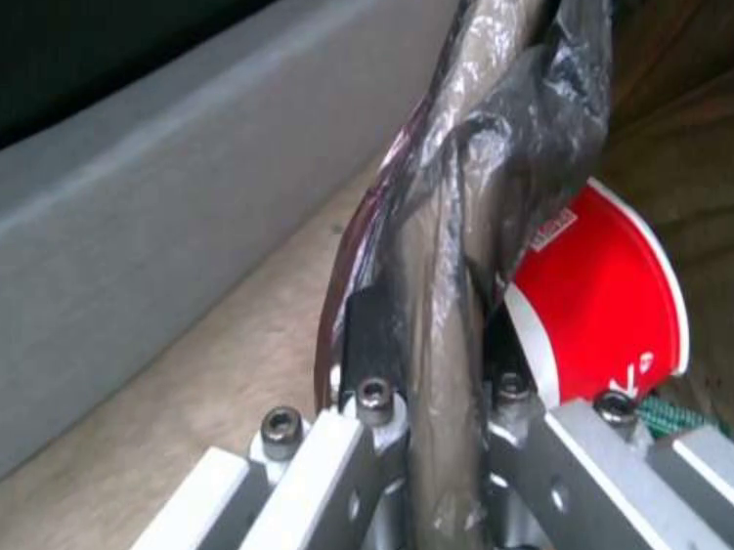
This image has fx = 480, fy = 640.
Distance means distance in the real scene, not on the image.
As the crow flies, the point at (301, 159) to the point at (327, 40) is 9.3 cm.
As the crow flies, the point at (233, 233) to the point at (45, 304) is 15.8 cm.
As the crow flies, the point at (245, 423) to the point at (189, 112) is 18.8 cm.
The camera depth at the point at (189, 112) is 35.6 cm.
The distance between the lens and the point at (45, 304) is 32.4 cm.
